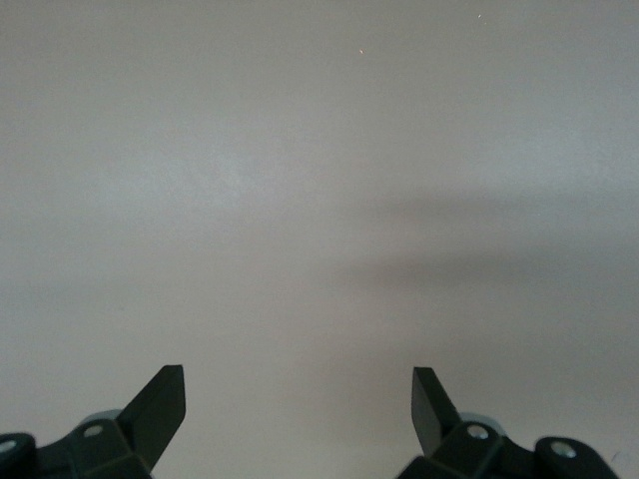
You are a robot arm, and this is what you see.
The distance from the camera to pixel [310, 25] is 490 millimetres.
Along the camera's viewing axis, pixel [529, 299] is 528 millimetres out.
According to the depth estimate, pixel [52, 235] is 548 millimetres from the camera.
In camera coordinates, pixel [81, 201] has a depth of 538 millimetres.
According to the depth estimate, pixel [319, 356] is 560 millimetres from the camera.
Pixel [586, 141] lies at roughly 491 millimetres from the camera.
